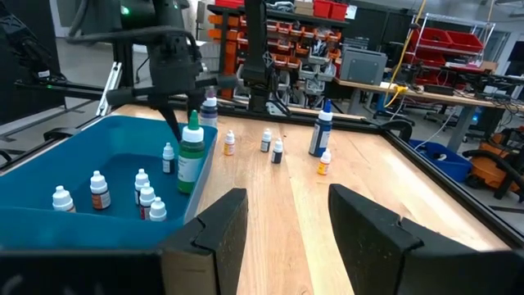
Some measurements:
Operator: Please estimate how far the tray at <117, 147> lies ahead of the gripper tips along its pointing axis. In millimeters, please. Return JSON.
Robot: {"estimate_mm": 322}
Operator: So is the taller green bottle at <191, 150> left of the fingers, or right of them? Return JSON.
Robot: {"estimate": "left"}
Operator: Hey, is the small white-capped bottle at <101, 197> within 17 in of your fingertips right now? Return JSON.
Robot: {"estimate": true}
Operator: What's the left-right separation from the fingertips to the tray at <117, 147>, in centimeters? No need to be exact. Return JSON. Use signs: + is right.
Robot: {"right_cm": -26}
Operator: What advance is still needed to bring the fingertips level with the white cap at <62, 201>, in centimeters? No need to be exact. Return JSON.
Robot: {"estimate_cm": 13}
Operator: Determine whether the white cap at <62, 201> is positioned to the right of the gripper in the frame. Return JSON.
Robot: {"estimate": false}
